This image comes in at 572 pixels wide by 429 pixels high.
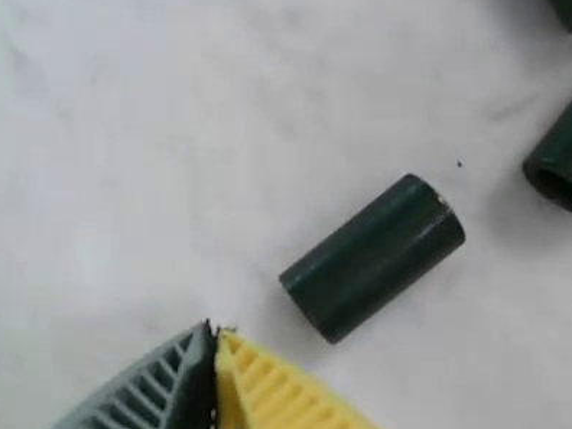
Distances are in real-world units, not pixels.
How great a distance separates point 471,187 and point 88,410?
0.314 feet

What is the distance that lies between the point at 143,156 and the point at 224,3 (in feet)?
0.136

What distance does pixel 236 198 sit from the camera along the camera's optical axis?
15.0 centimetres

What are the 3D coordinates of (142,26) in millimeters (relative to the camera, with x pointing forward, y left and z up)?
(160, 35, 46)

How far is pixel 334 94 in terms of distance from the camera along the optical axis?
0.505ft

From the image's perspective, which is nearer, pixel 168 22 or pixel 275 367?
pixel 275 367

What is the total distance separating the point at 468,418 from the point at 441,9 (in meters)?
0.093

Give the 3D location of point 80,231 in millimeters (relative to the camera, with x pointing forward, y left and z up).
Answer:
(154, 49, -4)

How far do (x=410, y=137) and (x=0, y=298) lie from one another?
0.342 ft

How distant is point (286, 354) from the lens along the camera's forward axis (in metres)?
0.148

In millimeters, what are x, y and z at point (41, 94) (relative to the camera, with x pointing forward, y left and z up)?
(161, 61, 30)

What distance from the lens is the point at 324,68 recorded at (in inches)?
6.09

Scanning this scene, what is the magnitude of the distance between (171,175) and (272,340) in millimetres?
45

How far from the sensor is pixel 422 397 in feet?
0.479

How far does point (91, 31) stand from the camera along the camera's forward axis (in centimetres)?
16.2

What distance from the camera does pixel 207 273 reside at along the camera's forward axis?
148 millimetres

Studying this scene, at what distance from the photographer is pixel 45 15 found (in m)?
0.164

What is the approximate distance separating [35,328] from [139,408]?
0.191 feet

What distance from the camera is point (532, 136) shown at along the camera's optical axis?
0.498ft
